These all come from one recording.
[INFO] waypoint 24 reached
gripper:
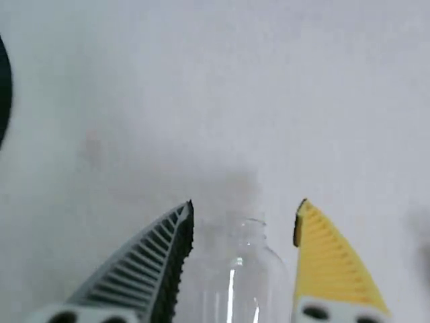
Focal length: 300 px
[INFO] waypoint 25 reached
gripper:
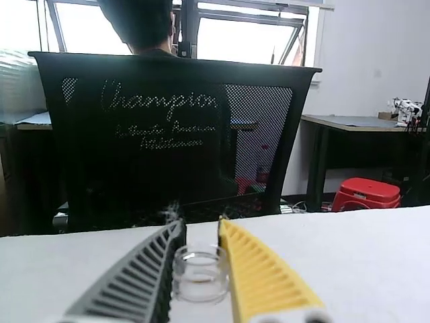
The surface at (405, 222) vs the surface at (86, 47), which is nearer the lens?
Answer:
the surface at (405, 222)
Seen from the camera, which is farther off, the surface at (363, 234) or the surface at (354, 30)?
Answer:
the surface at (354, 30)
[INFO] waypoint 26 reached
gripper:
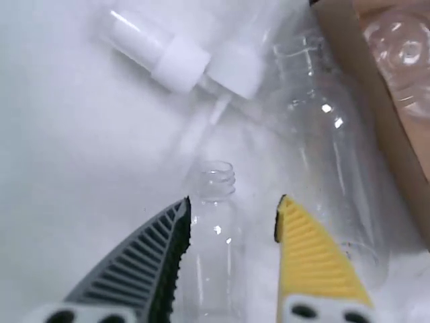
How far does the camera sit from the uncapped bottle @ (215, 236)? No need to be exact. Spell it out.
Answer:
eighteen centimetres
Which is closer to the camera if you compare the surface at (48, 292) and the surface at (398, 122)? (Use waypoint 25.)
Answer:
the surface at (48, 292)
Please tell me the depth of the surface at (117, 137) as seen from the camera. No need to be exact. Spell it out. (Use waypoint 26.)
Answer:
seventeen centimetres
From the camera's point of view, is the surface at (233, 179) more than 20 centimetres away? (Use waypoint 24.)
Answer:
no
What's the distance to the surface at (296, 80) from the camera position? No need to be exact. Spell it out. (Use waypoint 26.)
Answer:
fifteen centimetres
